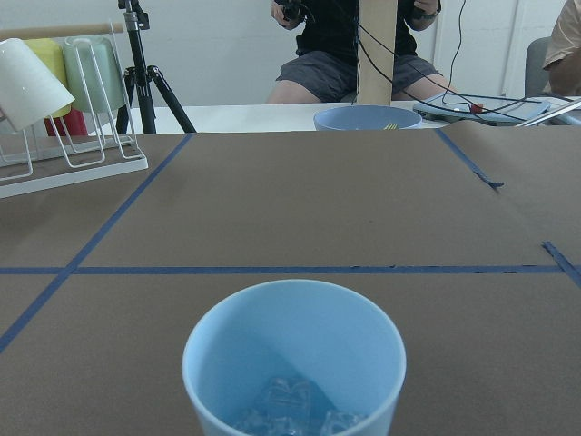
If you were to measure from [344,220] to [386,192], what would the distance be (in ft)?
0.272

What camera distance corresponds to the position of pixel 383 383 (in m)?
0.167

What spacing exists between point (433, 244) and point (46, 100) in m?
0.436

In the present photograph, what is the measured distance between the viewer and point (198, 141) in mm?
661

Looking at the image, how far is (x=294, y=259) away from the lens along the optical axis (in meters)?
0.354

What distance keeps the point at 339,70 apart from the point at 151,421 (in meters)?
1.407

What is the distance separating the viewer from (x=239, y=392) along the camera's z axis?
0.593ft

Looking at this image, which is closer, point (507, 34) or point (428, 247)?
point (428, 247)

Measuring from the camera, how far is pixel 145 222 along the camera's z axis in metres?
0.424

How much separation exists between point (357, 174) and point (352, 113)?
378mm

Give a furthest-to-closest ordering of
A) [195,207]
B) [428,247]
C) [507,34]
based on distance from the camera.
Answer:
[507,34] > [195,207] > [428,247]

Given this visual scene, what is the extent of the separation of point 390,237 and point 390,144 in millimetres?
271

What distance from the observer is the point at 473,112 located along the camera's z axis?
1031 mm

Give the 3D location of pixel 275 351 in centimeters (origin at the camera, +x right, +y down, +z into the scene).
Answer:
(-0.7, 5.9, 19.0)

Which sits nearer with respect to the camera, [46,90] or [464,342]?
[464,342]

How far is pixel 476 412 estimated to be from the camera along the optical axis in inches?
8.59

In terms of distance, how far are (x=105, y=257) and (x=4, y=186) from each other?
220 mm

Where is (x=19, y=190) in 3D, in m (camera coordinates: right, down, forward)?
(-0.320, -0.035, 0.496)

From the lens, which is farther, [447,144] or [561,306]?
[447,144]

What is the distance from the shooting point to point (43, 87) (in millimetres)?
468

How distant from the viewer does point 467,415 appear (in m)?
0.217

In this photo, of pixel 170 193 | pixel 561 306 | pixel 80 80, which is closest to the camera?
pixel 561 306

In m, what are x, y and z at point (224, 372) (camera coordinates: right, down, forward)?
(-0.027, 0.063, 0.173)
